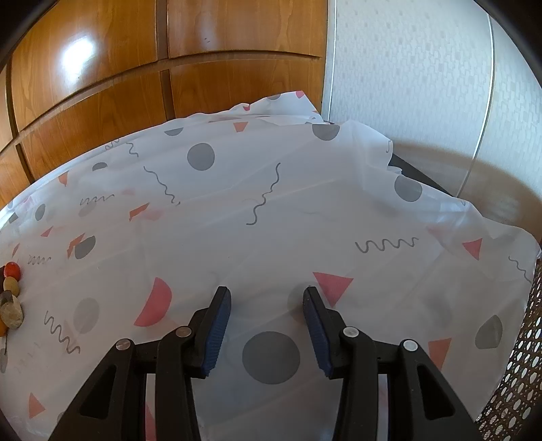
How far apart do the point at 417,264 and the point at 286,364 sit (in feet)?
0.43

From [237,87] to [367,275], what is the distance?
1.446ft

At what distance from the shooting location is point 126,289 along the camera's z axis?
0.404 ft

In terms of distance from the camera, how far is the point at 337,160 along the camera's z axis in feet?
0.66

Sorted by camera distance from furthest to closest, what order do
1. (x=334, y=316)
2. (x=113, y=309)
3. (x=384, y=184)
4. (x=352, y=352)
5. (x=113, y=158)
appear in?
1. (x=113, y=158)
2. (x=384, y=184)
3. (x=113, y=309)
4. (x=334, y=316)
5. (x=352, y=352)

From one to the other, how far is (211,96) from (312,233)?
1.250ft

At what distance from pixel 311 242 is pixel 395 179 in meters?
0.12

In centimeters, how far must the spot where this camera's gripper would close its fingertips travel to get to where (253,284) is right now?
1.1

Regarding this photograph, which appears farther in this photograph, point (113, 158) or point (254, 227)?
point (113, 158)

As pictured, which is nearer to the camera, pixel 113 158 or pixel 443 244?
pixel 443 244

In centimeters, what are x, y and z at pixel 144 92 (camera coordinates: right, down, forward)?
(-24.0, -28.4, 28.3)

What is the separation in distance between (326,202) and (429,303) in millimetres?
128

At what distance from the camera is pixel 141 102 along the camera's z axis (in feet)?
0.97

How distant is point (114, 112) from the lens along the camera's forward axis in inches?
10.87

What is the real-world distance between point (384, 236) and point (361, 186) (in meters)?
0.07

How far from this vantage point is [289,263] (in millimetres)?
143

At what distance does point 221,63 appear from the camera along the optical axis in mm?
312

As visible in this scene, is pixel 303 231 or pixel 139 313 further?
pixel 303 231

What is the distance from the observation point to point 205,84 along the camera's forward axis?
0.33 metres

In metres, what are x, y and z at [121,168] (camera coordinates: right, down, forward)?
(-0.198, -0.094, 0.225)

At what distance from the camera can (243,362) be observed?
0.314ft

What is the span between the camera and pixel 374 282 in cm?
13.1

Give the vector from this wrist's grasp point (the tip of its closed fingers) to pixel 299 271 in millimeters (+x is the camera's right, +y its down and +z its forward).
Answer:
(22, -13, 9)

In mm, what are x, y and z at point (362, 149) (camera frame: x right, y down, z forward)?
(102, -93, 190)

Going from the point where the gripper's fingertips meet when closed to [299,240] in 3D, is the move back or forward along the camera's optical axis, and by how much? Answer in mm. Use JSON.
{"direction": "forward", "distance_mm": 29}

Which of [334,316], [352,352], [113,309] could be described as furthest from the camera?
[113,309]

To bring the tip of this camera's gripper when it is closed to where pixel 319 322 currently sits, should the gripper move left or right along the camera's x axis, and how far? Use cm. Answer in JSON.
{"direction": "right", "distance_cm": 2.2}
